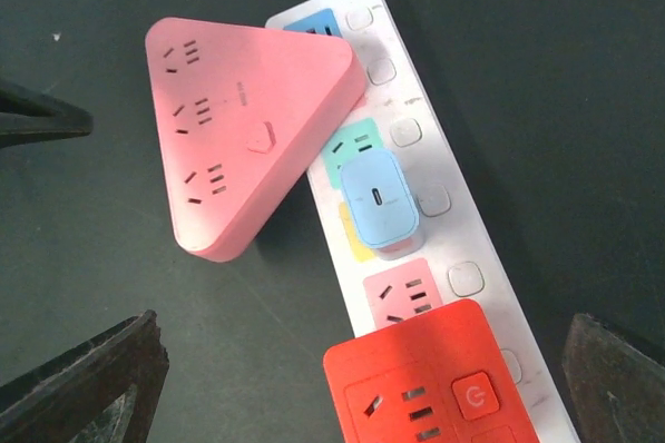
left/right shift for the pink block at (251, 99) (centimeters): 5.9 to the left
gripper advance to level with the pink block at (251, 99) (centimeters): 15.4
